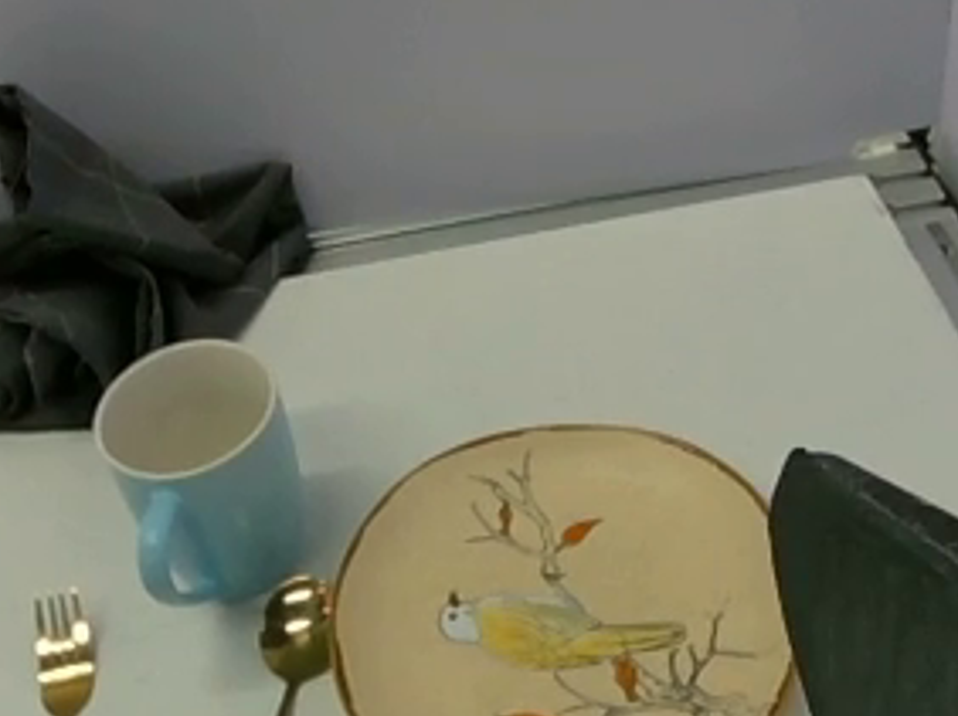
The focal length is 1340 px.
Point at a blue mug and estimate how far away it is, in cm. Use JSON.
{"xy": [232, 534], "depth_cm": 57.7}
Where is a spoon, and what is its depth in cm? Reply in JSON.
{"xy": [293, 619], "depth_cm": 58.1}
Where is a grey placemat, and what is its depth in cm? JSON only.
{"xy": [107, 262], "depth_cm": 74.4}
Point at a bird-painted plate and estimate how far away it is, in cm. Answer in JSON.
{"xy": [558, 609], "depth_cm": 56.9}
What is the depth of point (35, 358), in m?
0.716
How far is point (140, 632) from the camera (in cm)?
61.6
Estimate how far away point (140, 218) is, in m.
0.749
